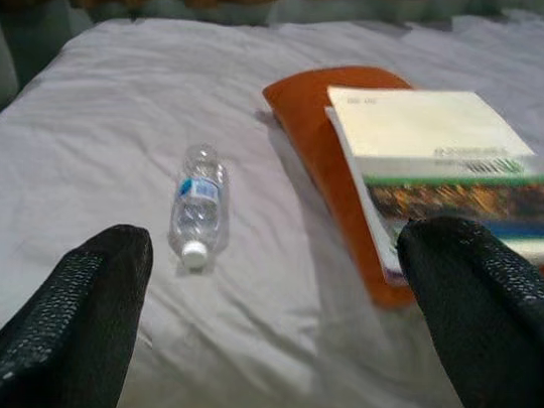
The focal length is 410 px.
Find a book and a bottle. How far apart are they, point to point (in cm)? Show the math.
Book: at (428, 153), depth ≈ 42.3 cm
Bottle: at (195, 220), depth ≈ 47.5 cm
Offset across the image ≈ 25.7 cm
Depth offset = 47.5 - 42.3 = 5.2 cm
Total distance = √(offset across the image² + depth offset²) = √(25.7² + 5.2²) = 26.2 cm
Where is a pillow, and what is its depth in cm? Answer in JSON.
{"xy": [327, 166], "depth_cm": 48.9}
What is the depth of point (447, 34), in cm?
103.5
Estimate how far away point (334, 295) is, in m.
0.432
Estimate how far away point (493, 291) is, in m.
0.067
